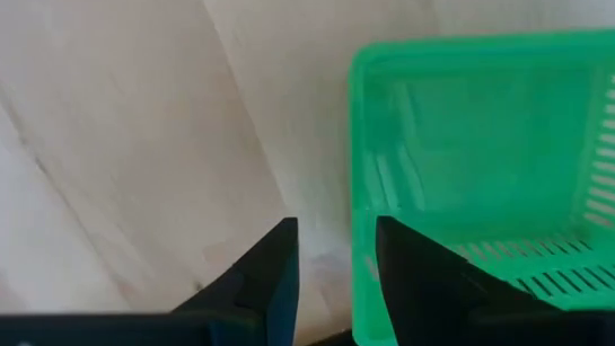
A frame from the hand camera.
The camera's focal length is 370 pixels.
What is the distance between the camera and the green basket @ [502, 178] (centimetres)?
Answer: 18.8
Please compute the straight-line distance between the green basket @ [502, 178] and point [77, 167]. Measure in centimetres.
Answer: 20.5
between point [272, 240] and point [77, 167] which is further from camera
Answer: point [77, 167]
